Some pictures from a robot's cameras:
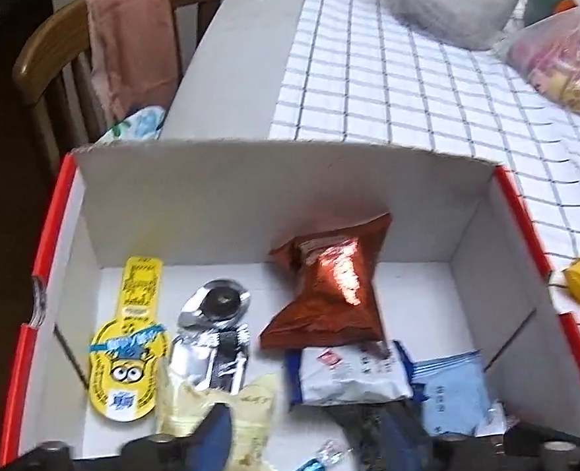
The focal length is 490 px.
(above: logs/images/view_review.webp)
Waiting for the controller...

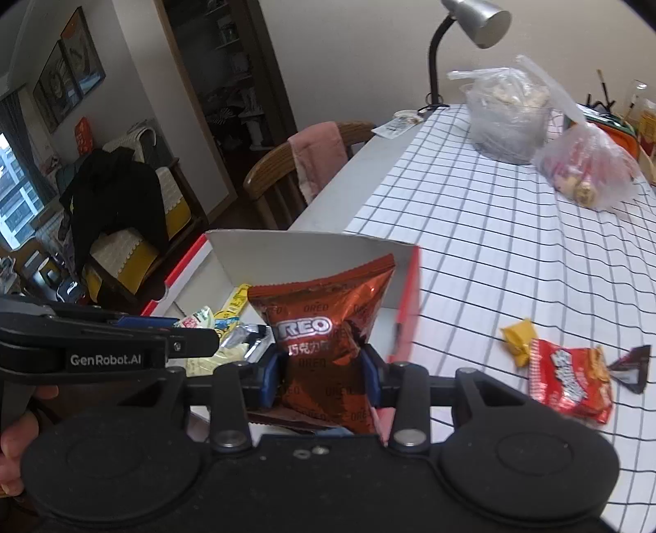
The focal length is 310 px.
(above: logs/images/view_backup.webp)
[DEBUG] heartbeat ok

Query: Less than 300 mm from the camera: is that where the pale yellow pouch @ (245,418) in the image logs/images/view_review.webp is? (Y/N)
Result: Y.
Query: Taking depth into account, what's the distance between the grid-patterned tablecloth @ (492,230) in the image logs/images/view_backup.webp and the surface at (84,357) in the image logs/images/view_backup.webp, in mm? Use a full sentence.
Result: In the real scene, the grid-patterned tablecloth @ (492,230) in the image logs/images/view_backup.webp and the surface at (84,357) in the image logs/images/view_backup.webp are separated by 505 mm, point to point.
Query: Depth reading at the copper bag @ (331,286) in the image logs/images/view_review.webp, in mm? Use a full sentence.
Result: The distance between the lens and the copper bag @ (331,286) in the image logs/images/view_review.webp is 293 mm.
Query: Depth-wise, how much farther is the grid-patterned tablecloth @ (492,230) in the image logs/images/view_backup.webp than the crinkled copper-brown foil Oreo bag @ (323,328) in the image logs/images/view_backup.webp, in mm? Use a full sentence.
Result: With the crinkled copper-brown foil Oreo bag @ (323,328) in the image logs/images/view_backup.webp set to zero depth, the grid-patterned tablecloth @ (492,230) in the image logs/images/view_backup.webp sits at 303 mm.
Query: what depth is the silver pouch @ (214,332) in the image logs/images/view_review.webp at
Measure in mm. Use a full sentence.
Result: From where the picture was taken, the silver pouch @ (214,332) in the image logs/images/view_review.webp is about 307 mm away.
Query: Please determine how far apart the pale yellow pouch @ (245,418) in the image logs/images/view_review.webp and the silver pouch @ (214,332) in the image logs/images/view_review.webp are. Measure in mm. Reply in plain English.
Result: Straight-line distance, the pale yellow pouch @ (245,418) in the image logs/images/view_review.webp to the silver pouch @ (214,332) in the image logs/images/view_review.webp: 90 mm.
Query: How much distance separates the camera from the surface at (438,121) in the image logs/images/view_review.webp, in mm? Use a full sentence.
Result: Along the camera's viewing axis, the surface at (438,121) in the image logs/images/view_review.webp is 539 mm out.
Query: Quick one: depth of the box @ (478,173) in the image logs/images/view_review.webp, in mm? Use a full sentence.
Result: The distance from the camera to the box @ (478,173) in the image logs/images/view_review.webp comes out to 316 mm.
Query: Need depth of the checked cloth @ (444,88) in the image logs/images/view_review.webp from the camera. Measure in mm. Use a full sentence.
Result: The distance between the lens and the checked cloth @ (444,88) in the image logs/images/view_review.webp is 596 mm.
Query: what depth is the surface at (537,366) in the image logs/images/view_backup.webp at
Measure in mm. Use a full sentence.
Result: The distance between the lens and the surface at (537,366) in the image logs/images/view_backup.webp is 248 mm.
